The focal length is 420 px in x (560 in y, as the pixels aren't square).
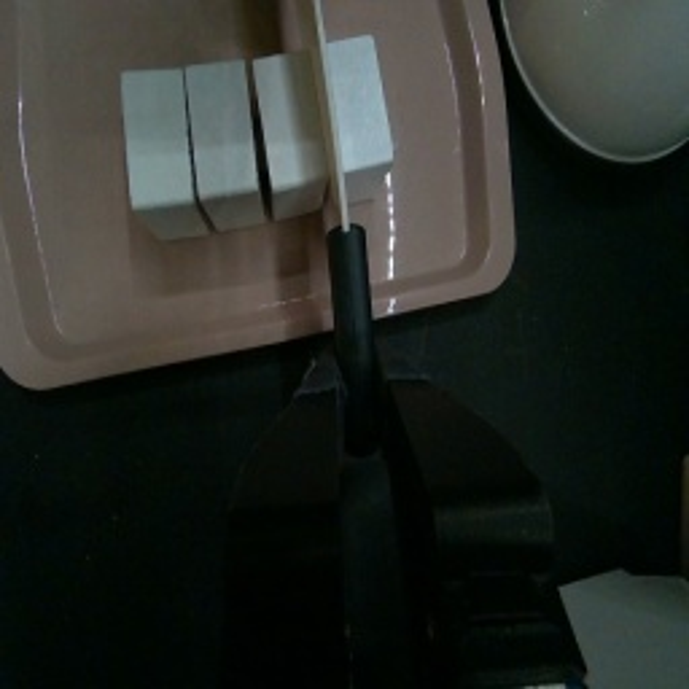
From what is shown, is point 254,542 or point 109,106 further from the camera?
point 109,106

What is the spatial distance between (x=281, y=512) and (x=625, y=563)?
189 mm

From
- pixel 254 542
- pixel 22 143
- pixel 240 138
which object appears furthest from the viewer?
pixel 22 143

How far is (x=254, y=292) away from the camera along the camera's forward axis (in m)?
0.17

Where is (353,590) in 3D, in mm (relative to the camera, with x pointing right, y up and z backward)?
(3, -75, -169)

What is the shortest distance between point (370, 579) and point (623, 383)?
0.448 ft

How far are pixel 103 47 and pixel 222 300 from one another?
0.291 feet

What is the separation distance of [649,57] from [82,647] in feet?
0.95

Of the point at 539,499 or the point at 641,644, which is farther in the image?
the point at 641,644

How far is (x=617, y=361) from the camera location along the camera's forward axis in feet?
0.65

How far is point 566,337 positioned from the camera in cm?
19.4

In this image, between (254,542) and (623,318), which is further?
(623,318)

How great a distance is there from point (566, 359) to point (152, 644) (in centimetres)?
19.4

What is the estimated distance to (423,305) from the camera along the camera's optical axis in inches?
6.95

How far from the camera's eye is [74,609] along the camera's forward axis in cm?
15.2

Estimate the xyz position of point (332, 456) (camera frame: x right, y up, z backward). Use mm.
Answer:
(-3, -18, -87)

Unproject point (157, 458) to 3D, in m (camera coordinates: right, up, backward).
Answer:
(-0.072, -0.033, -0.161)

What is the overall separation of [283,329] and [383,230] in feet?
0.18

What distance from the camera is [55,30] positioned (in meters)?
0.16

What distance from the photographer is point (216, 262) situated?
167 mm

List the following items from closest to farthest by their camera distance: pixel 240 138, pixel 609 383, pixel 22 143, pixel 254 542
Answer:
pixel 254 542 < pixel 240 138 < pixel 22 143 < pixel 609 383

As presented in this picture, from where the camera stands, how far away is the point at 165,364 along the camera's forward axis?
15.5cm

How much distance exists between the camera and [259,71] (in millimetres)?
129
